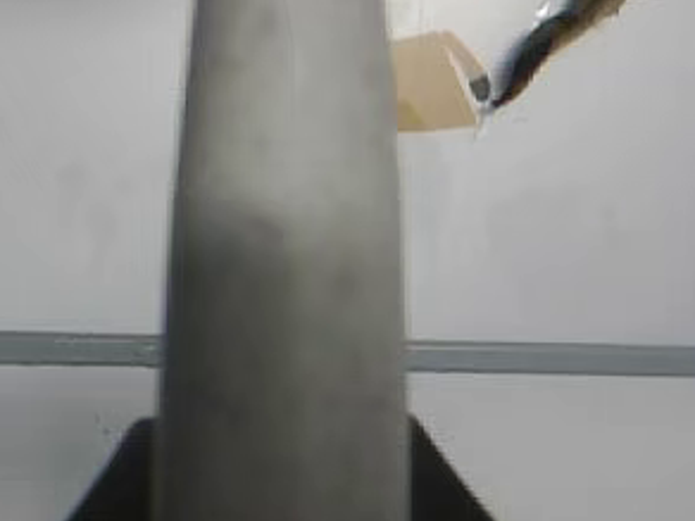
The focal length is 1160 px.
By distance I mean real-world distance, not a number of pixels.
Euclidean the spot at pixel (605, 403)–the spot at pixel (467, 77) ... 9.7 centimetres.
the spot at pixel (44, 184) depth from viewpoint ... 29.2 centimetres.
distance camera to the spot at pixel (605, 403) ... 32.2 centimetres.
camera range to the spot at pixel (24, 77) ... 28.9 centimetres.
sensor-to-spot at pixel (493, 434) distance ... 31.9 centimetres.
